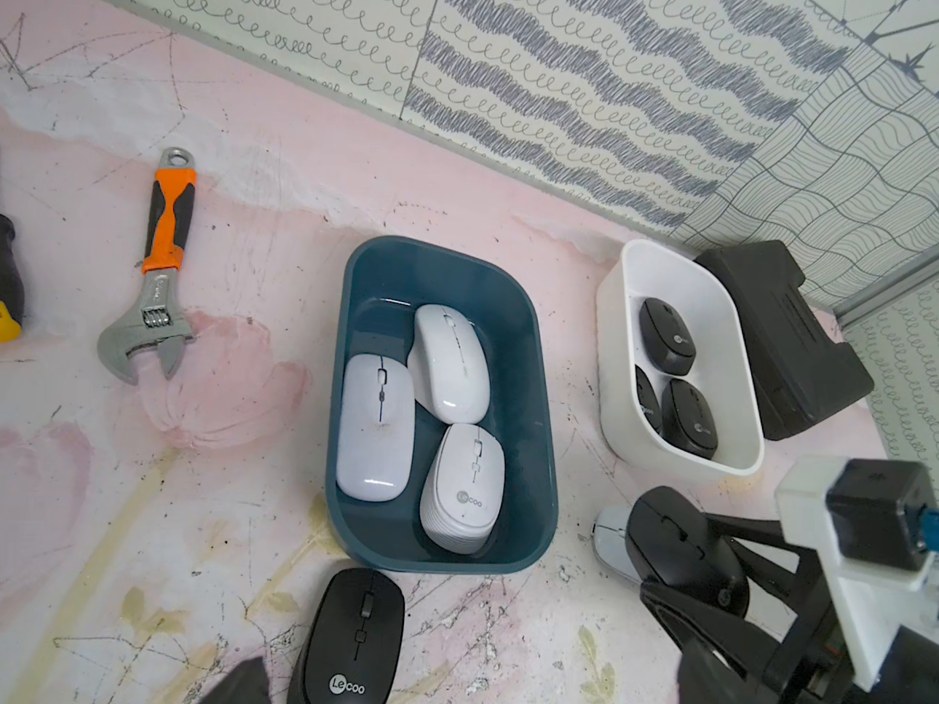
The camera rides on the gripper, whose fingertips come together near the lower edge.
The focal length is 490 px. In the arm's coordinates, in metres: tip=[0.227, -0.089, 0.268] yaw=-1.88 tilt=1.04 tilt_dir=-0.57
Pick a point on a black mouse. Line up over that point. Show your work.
Black mouse: pixel (343, 677)
Spot straight below the gripper: (309, 701)
Offset right in the image: about 0.016 m
Offset up in the image: about 0.011 m
Image right, in the arm's axes = (cos(yaw), sin(yaw)) = (cos(-1.88), sin(-1.88)) = (-0.304, -0.953)
Image up, in the arm's axes = (-sin(yaw), cos(yaw)) = (0.953, -0.304)
Move = offset right * image right + offset up * image up = 0.016 * (-0.304, -0.953) + 0.011 * (0.953, -0.304) = (0.006, -0.019) m
Goal = tip + move = (0.227, -0.089) + (0.006, -0.019) = (0.233, -0.108) m
Length of the move = sqrt(0.006^2 + (-0.019)^2) = 0.01992 m
Already lined up (within 0.02 m)? 0.01992 < 0.02, so yes
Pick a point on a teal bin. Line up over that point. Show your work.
Teal bin: pixel (401, 273)
Spot straight below the gripper: (309, 701)
Offset right in the image: about 0.024 m
Offset up in the image: about 0.299 m
Image right, in the arm's axes = (cos(yaw), sin(yaw)) = (cos(-1.88), sin(-1.88)) = (-0.304, -0.953)
Image up, in the arm's axes = (-sin(yaw), cos(yaw)) = (0.953, -0.304)
Move = offset right * image right + offset up * image up = 0.024 * (-0.304, -0.953) + 0.299 * (0.953, -0.304) = (0.278, -0.114) m
Goal = tip + move = (0.227, -0.089) + (0.278, -0.114) = (0.505, -0.203) m
Length of the move = sqrt(0.278^2 + (-0.114)^2) = 0.300 m
Already lined up (within 0.02 m)? 0.300 >= 0.02, so no
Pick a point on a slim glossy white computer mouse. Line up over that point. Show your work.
Slim glossy white computer mouse: pixel (459, 504)
Spot straight below the gripper: (309, 701)
Offset right in the image: about 0.086 m
Offset up in the image: about 0.119 m
Image right, in the arm's axes = (cos(yaw), sin(yaw)) = (cos(-1.88), sin(-1.88)) = (-0.304, -0.953)
Image up, in the arm's axes = (-sin(yaw), cos(yaw)) = (0.953, -0.304)
Move = offset right * image right + offset up * image up = 0.086 * (-0.304, -0.953) + 0.119 * (0.953, -0.304) = (0.087, -0.118) m
Goal = tip + move = (0.227, -0.089) + (0.087, -0.118) = (0.314, -0.207) m
Length of the move = sqrt(0.087^2 + (-0.118)^2) = 0.147 m
Already lined up (within 0.02 m)? 0.147 >= 0.02, so no
